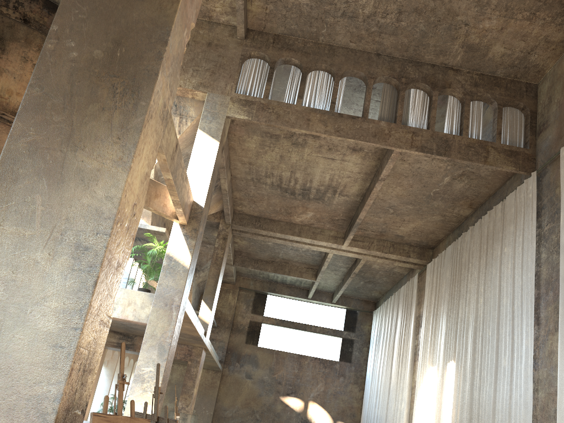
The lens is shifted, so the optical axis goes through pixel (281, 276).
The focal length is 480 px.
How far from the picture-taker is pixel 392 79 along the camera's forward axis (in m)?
12.9

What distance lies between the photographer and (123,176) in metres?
4.11

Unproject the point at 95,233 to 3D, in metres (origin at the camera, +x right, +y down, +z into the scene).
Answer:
(-1.52, -0.36, 3.95)

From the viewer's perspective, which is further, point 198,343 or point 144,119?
point 198,343

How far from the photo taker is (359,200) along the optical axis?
16.6 m

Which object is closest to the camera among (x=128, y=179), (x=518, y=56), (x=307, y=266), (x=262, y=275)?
(x=128, y=179)

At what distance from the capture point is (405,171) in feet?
46.9

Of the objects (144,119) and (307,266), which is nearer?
(144,119)

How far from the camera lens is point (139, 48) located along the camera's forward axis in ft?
14.7

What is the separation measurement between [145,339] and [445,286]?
1073cm

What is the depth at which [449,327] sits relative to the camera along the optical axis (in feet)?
51.6

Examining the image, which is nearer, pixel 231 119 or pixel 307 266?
pixel 231 119

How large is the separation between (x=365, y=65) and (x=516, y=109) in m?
4.33

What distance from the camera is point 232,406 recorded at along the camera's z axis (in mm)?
26379

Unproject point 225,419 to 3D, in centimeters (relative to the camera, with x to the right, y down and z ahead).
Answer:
(-305, 773, 2616)

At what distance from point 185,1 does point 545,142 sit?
1049cm

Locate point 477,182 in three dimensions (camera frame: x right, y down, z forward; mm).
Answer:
(5737, -2765, 14183)

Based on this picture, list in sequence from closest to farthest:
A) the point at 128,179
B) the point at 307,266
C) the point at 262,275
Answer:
the point at 128,179 → the point at 307,266 → the point at 262,275

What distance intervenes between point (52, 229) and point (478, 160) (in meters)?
11.1

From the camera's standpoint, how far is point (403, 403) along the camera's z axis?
1901 cm

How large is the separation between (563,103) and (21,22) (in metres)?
11.5

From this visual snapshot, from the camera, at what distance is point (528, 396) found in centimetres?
1050

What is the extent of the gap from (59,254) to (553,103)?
12.5 metres
